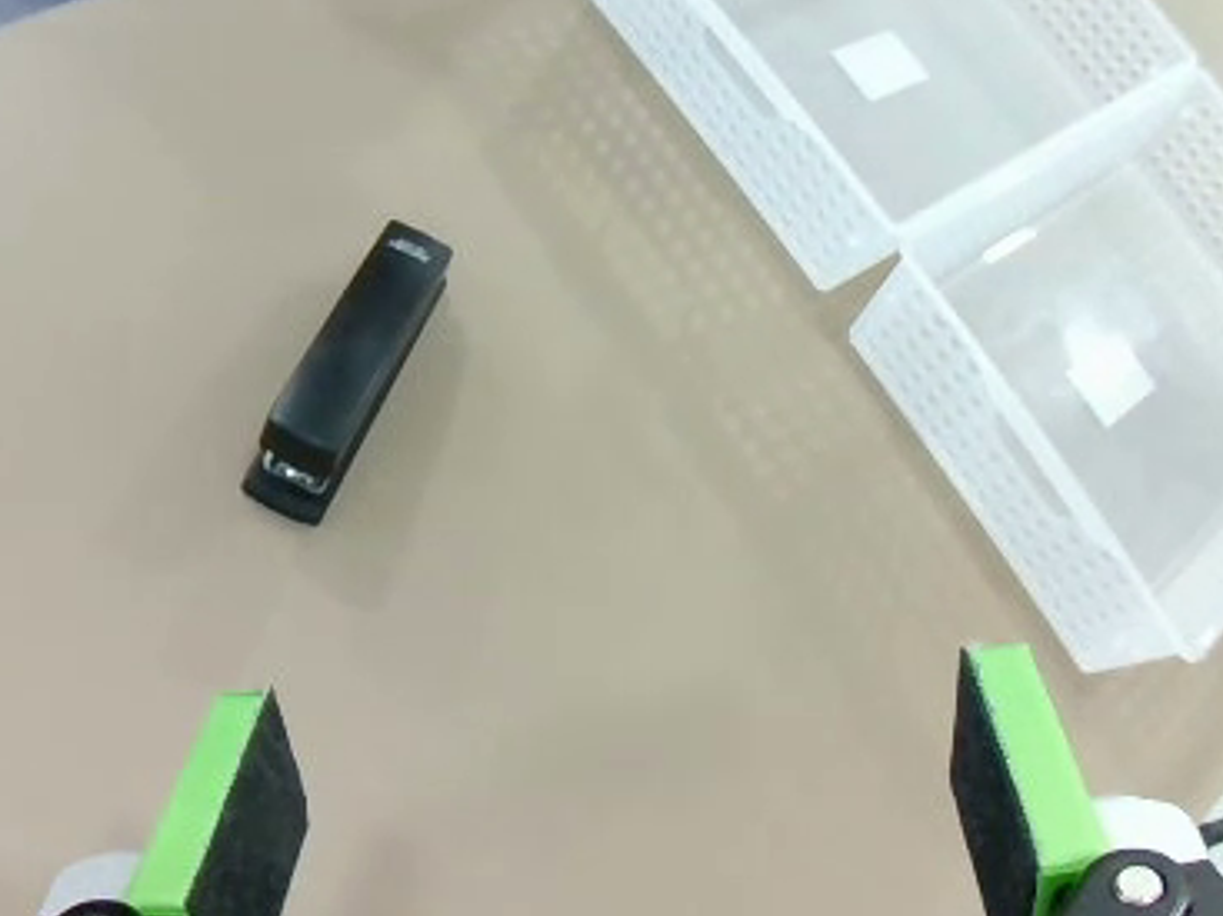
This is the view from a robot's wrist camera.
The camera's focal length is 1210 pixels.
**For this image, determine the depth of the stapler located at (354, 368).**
421 mm

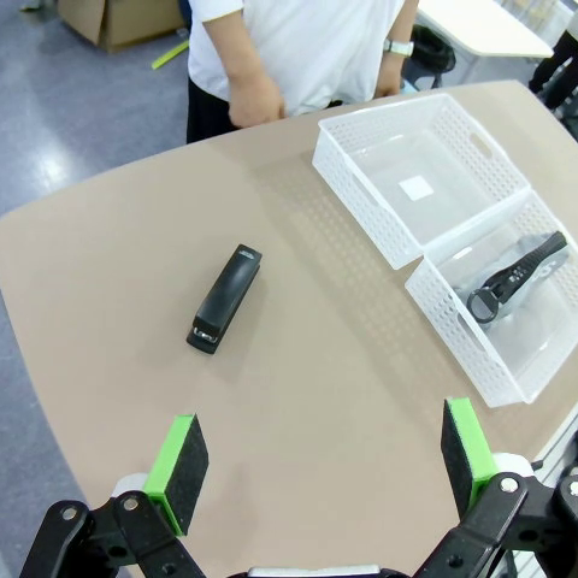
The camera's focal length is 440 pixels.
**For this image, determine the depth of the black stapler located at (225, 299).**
420 mm

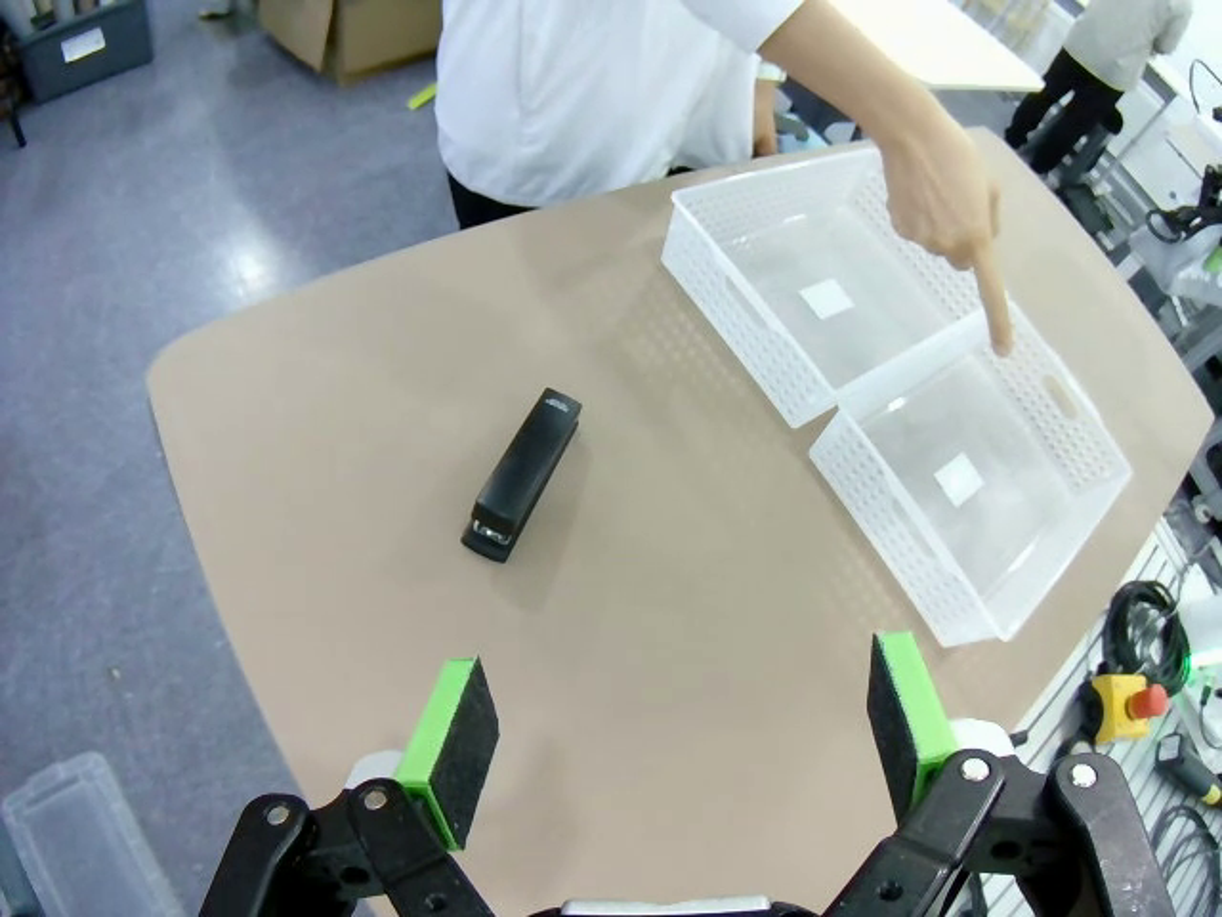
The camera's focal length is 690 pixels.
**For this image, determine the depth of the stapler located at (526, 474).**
421 mm

